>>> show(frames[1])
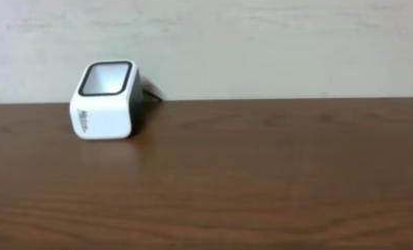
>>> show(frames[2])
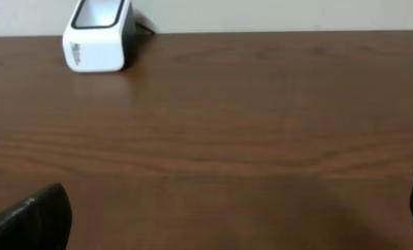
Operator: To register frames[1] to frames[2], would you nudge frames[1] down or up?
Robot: up
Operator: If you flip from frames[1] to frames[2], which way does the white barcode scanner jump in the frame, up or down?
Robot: up
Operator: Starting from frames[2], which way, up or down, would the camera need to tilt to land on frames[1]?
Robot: up
